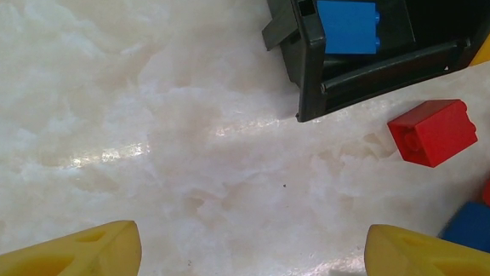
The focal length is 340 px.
The vertical direction in the picture that takes the blue lego at pixel (480, 227) to the red lego at pixel (436, 129) is up.
Direction to move the gripper sideways, away from the blue lego at pixel (480, 227): left.
Horizontally, the red lego at pixel (436, 129) falls on this side of the gripper in the photo: right
